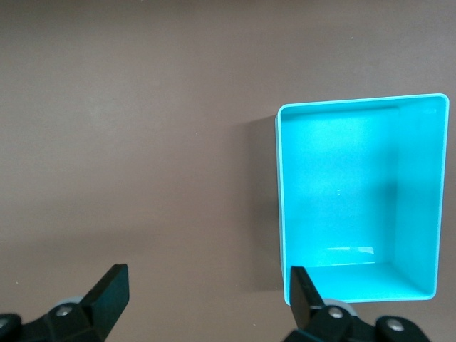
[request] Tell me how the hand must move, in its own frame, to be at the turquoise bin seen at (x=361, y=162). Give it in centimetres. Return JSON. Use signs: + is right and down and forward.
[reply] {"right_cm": 25.4, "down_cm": -3.9, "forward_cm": 34.0}
